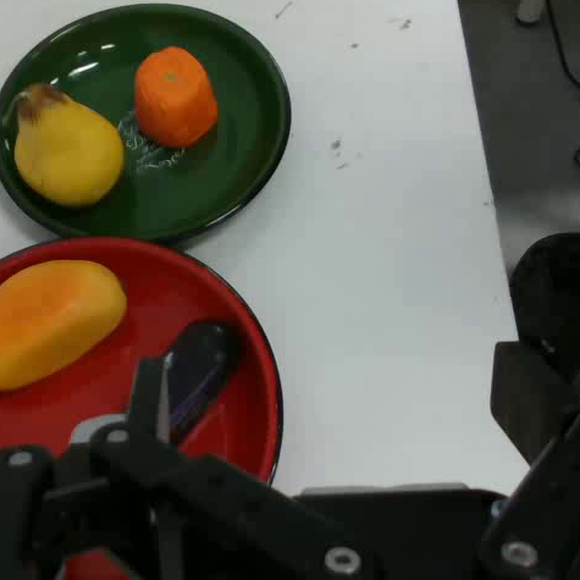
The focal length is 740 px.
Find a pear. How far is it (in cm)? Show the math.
Location: (67, 145)
Opposite edges: (18, 123), (116, 181)
Size in pixels = √((116 − 18)² + (181 − 123)²) = 114 px
True size ≈ 7.6 cm
Depth = focal length × true size / size in pixels = 740 × 7.6 / 114 = 49.3 cm
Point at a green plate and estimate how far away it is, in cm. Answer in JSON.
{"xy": [171, 194], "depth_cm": 54.7}
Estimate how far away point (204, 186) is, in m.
0.547
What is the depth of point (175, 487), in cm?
11.2
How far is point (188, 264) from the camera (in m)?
0.476
